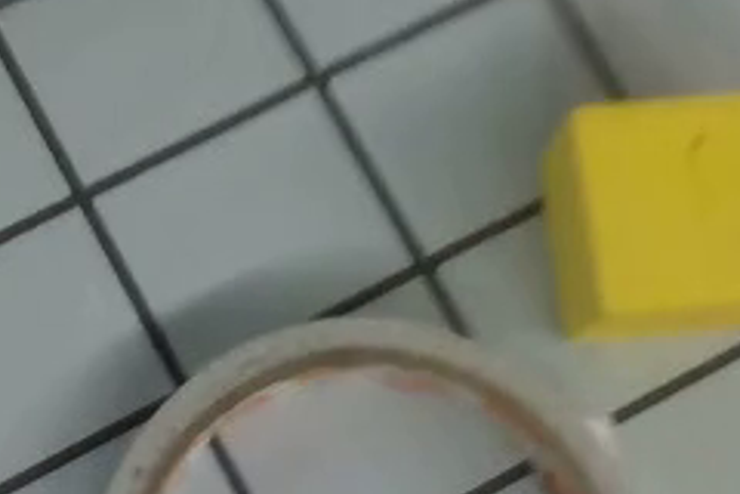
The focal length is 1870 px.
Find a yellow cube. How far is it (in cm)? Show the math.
Pixel: (670, 192)
Edge pixels: (667, 101), (684, 329)
Span in pixels = sqrt((684 - 667)**2 + (329 - 101)**2) = 229 px
True span ~ 3.8 cm
Depth = focal length * true span / span in pixels = 1870 * 3.8 / 229 = 31.0 cm
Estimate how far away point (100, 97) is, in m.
0.34
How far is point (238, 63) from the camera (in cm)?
34.7
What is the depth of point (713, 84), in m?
0.35
